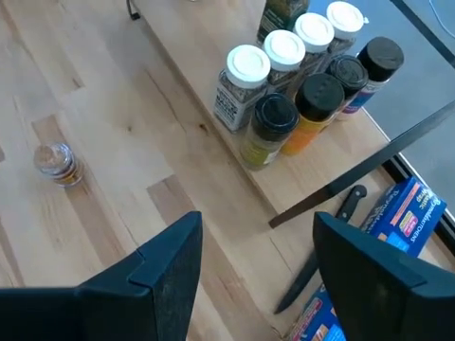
Prompt: Project the fingertip-to-small jar at (242, 77) vector onto the approach axis: how long is it? Report lengths in centimeters. Roughly is fine.
Response: 22 cm

Prompt: From the wrist camera's point of view, how high or low is the small jar at (242, 77) relative to the gripper's aim? Report lengths in centimeters. Roughly is fine.
Response: Up: 4 cm

